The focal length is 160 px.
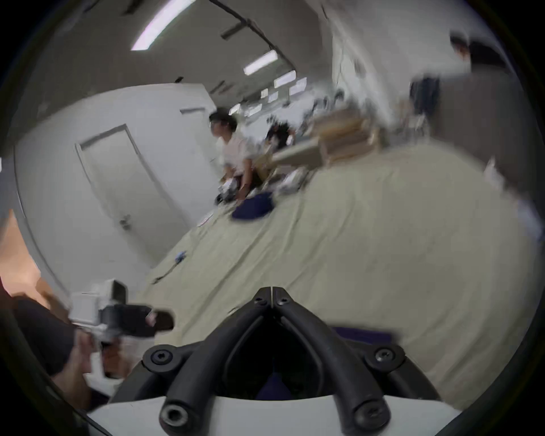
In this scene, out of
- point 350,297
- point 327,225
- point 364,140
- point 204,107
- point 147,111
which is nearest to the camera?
point 350,297

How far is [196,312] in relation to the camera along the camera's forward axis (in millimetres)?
415

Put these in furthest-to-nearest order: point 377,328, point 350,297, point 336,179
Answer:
point 336,179, point 350,297, point 377,328

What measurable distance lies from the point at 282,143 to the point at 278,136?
6.67 inches

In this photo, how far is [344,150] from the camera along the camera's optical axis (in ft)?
3.939

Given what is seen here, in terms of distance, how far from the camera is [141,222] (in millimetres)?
1665

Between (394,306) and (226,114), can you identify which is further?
(226,114)

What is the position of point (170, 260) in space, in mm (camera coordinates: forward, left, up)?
(980, 730, -299)

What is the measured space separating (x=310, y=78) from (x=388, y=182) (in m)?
7.936

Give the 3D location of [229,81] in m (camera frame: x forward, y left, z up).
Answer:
(6.542, 2.357, 7.453)

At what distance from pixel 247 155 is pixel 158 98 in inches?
100.95

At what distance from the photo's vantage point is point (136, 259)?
1.490 m

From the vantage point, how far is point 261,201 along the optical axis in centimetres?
75.9

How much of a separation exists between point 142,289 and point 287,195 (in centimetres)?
118.4

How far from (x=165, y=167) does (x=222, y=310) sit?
8.166 feet

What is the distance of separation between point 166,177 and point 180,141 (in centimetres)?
78.3

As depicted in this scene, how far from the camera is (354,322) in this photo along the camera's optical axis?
211 millimetres

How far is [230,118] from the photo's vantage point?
4.010 ft

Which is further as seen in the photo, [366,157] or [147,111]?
[147,111]

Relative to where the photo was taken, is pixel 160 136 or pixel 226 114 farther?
pixel 160 136

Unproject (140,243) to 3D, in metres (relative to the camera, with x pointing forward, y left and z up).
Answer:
(1.590, 1.682, -0.323)

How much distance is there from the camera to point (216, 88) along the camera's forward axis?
6661 millimetres

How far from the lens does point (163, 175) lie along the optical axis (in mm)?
2015
